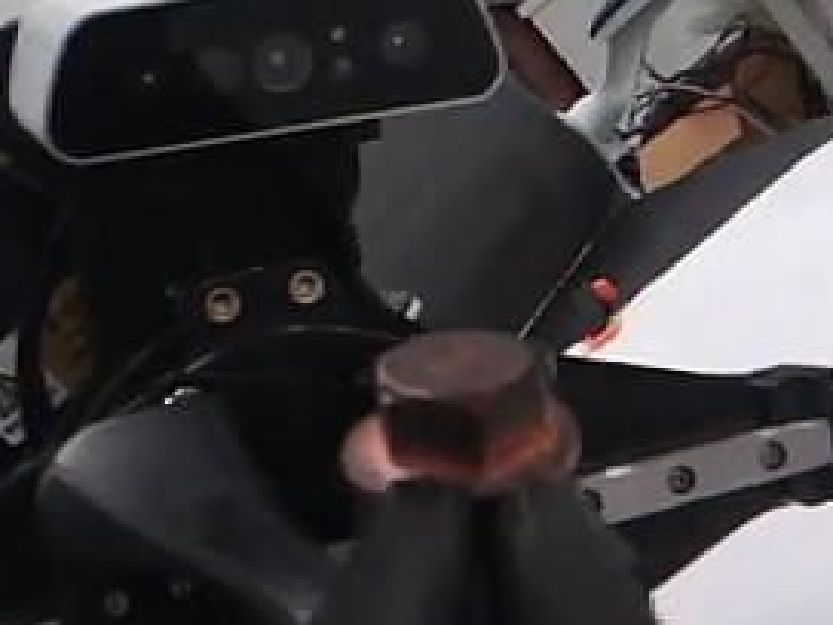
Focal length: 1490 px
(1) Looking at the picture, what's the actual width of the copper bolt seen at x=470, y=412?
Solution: About 1.5 cm
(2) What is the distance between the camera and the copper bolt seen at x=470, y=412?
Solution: About 11.5 cm
